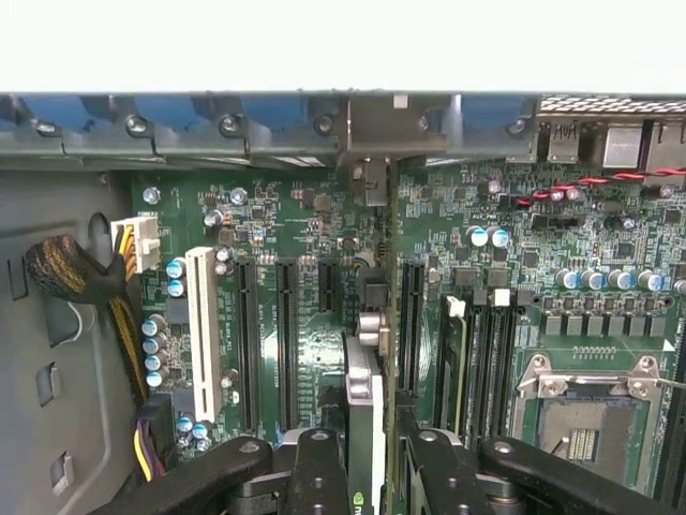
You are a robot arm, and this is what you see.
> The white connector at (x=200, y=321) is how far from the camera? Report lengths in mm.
roughly 203 mm
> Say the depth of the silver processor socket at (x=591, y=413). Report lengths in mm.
roughly 220 mm
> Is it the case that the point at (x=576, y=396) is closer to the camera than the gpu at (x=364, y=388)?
no
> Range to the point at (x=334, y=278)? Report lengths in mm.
roughly 204 mm
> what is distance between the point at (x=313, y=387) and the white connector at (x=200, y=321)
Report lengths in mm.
roughly 67 mm
